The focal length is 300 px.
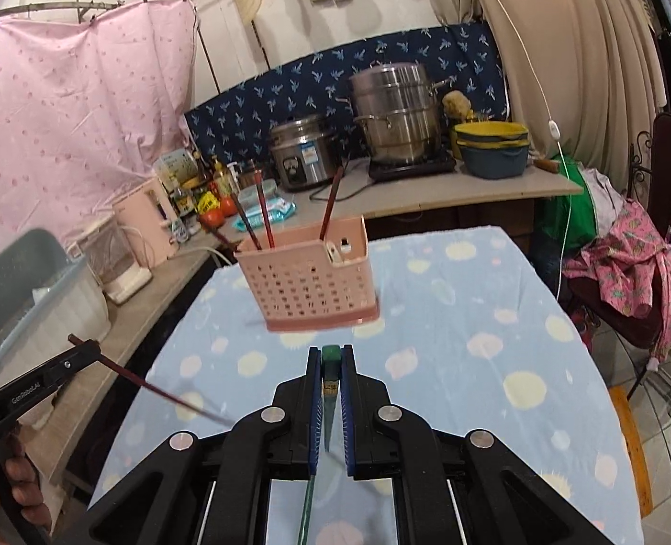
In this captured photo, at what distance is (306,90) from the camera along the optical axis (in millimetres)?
1078

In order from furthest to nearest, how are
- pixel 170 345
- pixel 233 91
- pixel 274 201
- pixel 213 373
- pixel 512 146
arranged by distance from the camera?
pixel 233 91, pixel 274 201, pixel 512 146, pixel 170 345, pixel 213 373

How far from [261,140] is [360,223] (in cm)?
106.6

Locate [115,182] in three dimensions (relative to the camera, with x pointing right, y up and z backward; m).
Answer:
(-0.790, 0.336, -0.818)

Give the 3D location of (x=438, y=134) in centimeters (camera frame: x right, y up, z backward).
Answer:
(33.2, 44.8, -84.4)

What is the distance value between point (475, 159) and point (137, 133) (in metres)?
1.261

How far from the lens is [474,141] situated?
2.277 feet

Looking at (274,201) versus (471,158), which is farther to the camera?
(274,201)

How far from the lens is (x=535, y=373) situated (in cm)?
27.8

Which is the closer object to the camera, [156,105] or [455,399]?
[455,399]

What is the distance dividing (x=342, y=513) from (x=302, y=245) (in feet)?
1.037

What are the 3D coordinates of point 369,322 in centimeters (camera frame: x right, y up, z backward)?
(5.0, -7.4, -43.4)

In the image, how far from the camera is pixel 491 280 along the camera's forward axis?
0.438 meters

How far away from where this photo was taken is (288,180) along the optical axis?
1030 mm

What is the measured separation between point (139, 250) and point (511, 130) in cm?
120.1

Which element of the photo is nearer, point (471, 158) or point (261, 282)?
point (261, 282)

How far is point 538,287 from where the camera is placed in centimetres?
39.3

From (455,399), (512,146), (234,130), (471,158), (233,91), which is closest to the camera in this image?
(455,399)

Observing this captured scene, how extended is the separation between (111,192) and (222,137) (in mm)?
629

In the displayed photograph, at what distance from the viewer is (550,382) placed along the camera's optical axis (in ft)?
0.854

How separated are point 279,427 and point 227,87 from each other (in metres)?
1.553

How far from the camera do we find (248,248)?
0.445 metres

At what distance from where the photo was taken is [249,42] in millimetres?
1047
